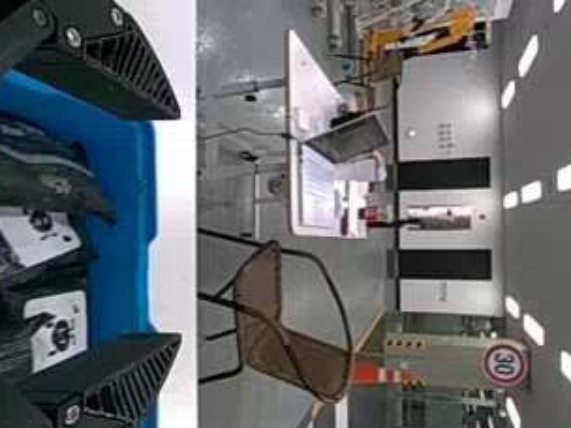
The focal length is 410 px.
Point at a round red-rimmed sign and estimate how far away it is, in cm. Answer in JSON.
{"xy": [506, 363], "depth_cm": 452.0}
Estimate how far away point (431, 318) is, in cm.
737.3
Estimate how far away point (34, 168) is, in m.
0.282
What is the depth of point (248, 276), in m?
1.475
